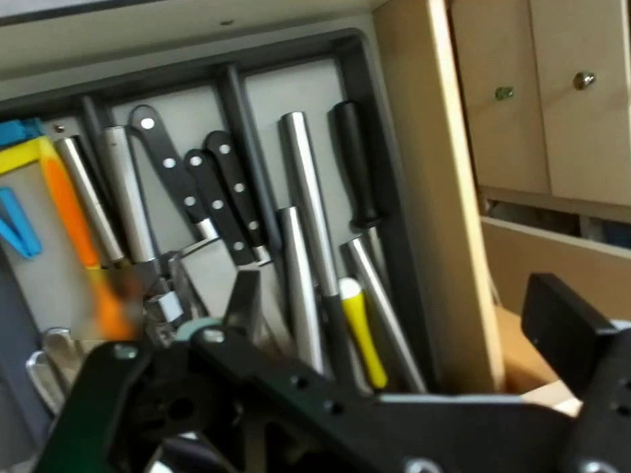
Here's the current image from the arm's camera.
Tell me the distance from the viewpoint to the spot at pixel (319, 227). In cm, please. 41 cm.
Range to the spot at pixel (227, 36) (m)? 0.39 m.
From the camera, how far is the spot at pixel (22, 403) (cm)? 36 cm.
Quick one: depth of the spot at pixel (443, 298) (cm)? 45 cm.
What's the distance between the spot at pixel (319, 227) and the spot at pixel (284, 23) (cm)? 17 cm.
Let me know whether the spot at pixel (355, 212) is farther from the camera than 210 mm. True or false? True.
